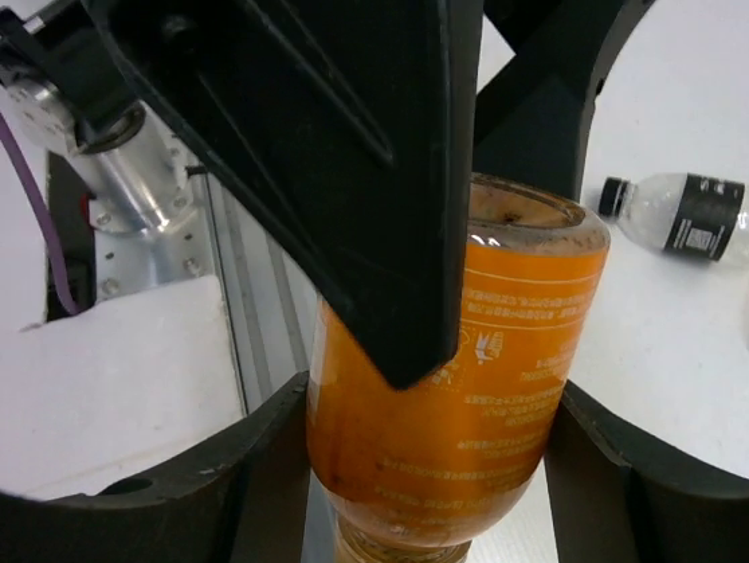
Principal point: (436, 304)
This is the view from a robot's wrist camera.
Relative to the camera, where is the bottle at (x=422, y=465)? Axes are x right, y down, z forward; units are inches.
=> -0.1, 1.3, 4.1
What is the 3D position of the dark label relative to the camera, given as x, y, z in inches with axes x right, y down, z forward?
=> 8.1, -3.1, 15.4
